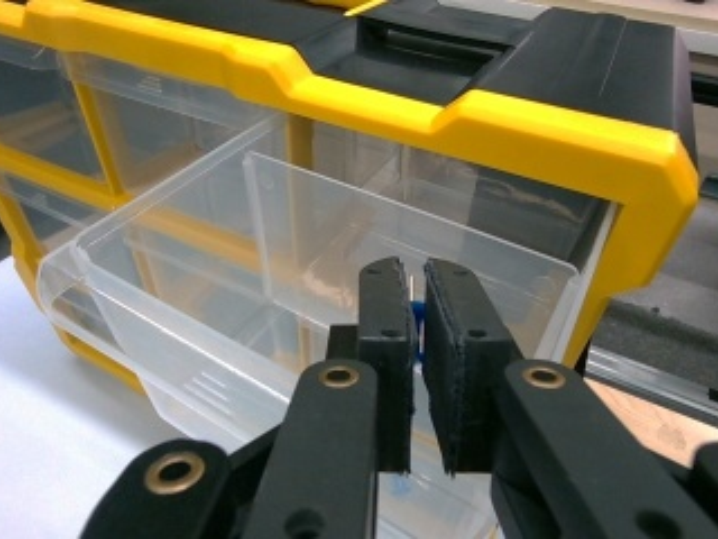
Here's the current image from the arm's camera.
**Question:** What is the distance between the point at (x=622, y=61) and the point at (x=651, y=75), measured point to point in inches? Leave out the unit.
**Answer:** 0.6

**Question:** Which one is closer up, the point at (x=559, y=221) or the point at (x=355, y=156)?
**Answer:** point at (x=559, y=221)

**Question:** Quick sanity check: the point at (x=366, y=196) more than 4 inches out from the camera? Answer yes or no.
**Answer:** Yes

